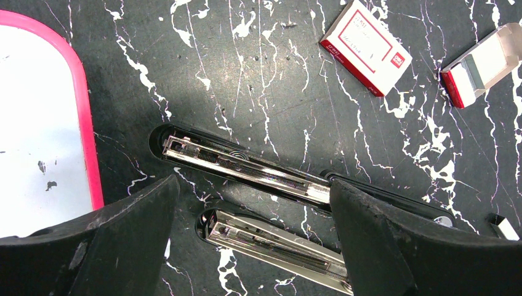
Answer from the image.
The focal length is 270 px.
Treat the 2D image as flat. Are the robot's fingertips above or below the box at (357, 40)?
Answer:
below
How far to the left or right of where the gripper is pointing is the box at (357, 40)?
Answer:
right 8.0cm
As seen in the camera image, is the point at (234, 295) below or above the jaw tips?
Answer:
below
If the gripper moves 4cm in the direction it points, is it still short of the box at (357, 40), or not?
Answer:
yes
